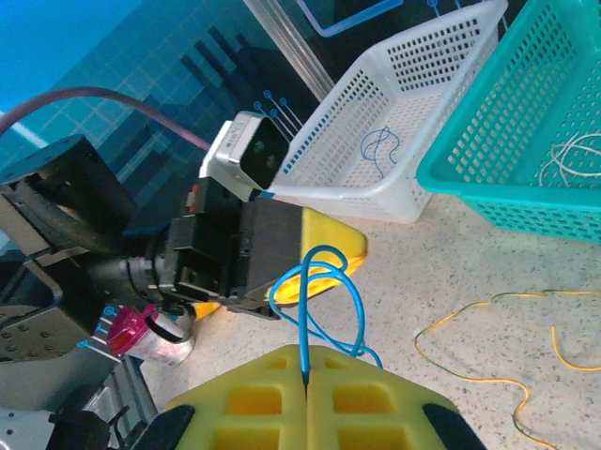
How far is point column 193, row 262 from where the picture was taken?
approx. 20.4 cm
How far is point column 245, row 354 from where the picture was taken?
approx. 50.7 cm
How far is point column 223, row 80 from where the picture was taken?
approx. 75.9 cm
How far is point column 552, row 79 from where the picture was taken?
approx. 42.3 cm
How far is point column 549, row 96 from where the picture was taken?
approx. 42.2 cm
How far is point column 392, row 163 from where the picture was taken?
approx. 56.2 cm
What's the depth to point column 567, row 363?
approx. 27.3 cm
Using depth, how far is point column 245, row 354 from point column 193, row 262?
approx. 34.1 cm
